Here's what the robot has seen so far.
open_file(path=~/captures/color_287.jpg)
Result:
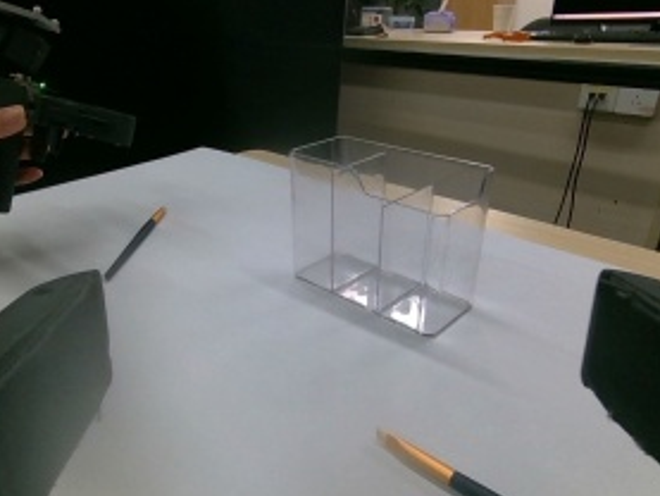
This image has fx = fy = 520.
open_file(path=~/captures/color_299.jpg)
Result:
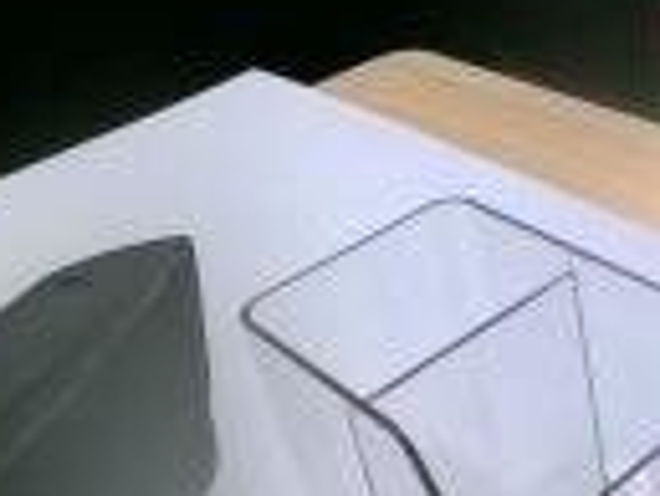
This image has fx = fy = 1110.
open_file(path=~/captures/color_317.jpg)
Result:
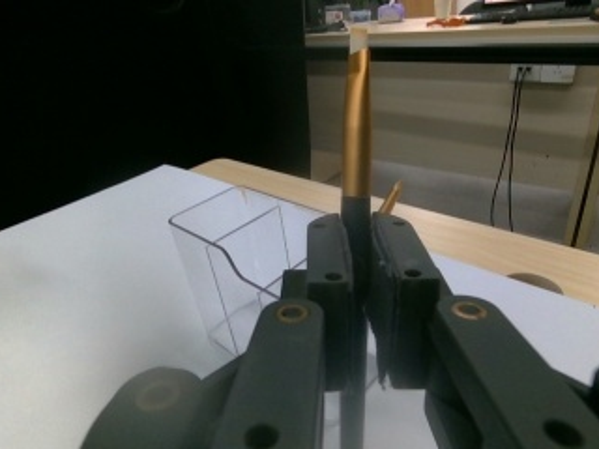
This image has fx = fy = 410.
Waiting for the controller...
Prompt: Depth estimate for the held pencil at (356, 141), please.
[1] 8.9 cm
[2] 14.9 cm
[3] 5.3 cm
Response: 1

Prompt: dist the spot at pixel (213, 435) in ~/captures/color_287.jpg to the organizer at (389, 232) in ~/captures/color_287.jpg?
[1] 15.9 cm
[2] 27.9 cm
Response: 1

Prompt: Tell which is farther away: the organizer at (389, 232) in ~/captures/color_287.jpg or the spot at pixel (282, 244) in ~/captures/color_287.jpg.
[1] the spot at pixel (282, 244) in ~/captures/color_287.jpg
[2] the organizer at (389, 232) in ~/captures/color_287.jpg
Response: 1

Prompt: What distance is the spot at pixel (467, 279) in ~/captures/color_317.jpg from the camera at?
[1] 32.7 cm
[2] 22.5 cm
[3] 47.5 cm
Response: 1

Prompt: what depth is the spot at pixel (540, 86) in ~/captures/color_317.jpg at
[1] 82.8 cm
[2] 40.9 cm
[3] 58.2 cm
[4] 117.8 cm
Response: 4

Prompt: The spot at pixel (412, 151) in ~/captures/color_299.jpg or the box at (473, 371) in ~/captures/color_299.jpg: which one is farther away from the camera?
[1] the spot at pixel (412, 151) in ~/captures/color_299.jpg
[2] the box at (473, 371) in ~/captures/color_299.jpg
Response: 1

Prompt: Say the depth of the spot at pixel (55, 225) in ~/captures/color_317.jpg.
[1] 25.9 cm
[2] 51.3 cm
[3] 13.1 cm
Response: 2

